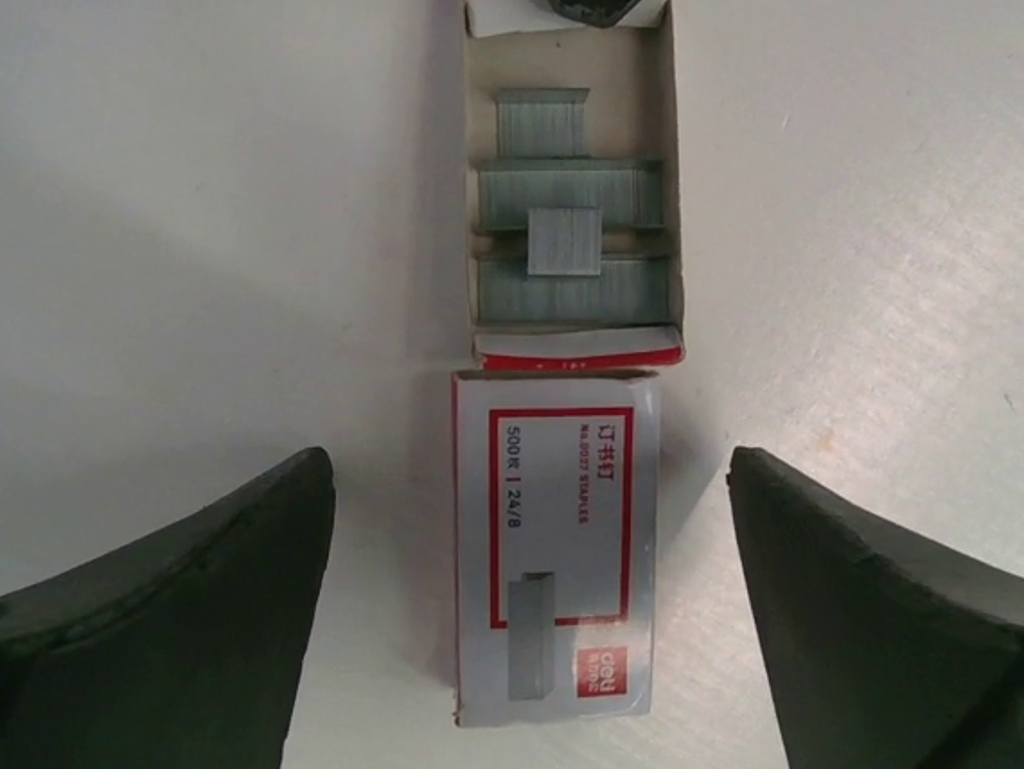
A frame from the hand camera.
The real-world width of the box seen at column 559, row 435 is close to 3.8 centimetres.
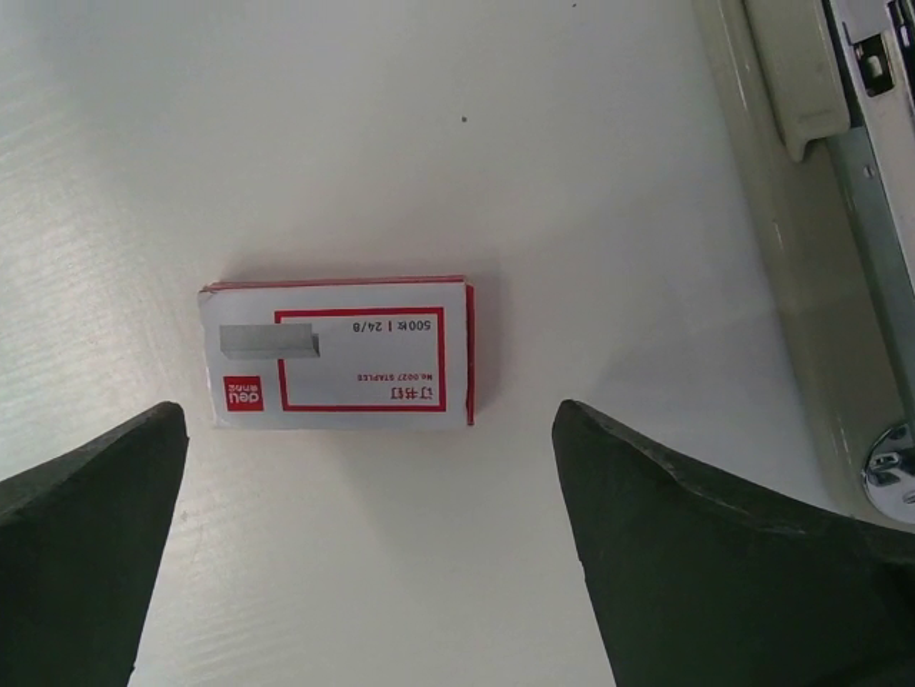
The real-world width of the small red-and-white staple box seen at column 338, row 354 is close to 3.8 centimetres.
